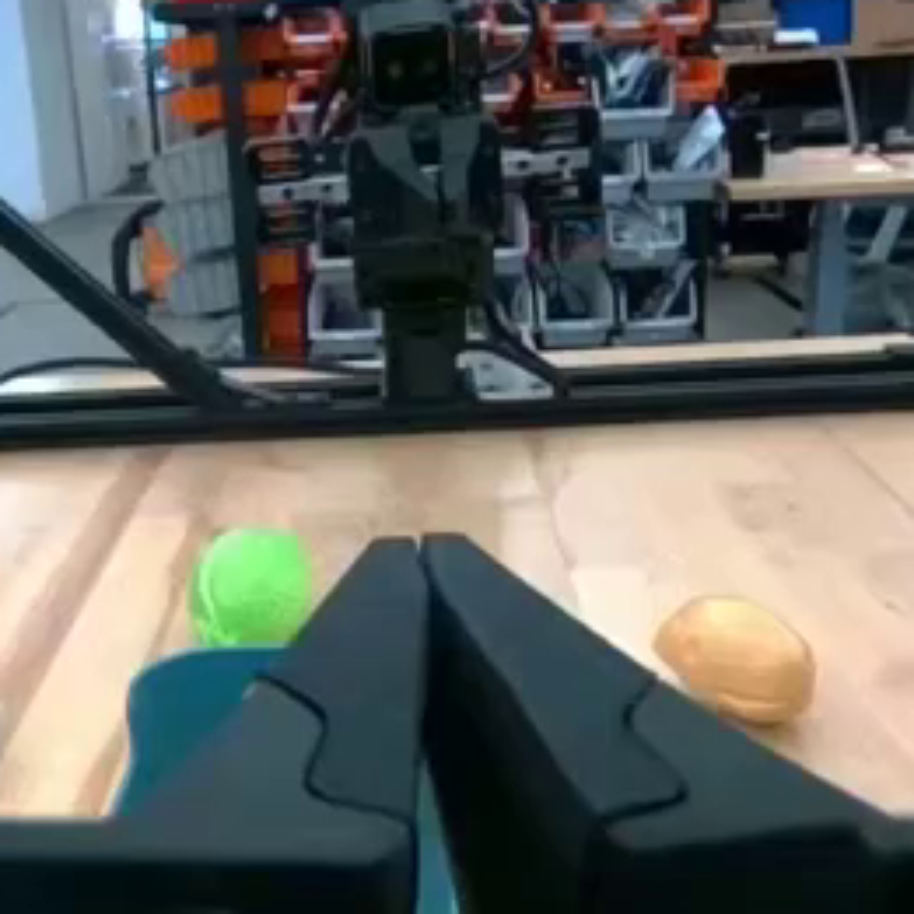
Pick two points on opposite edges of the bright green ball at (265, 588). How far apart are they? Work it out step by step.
Actual size ≈ 5.2 cm
Edge pixels: (190, 588), (309, 588)
Size in pixels = 309 − 190 = 119 px
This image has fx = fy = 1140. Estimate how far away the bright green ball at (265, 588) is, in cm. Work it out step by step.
Distance = focal length × actual size / size in pixels = 1140 × 5.2 / 119 = 49.8 cm
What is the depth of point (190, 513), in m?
0.660
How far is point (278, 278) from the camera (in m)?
2.785
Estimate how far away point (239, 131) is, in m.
2.660
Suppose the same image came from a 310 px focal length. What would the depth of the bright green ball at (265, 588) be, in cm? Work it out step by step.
Distance = focal length × actual size / size in pixels = 310 × 5.2 / 119 = 13.5 cm
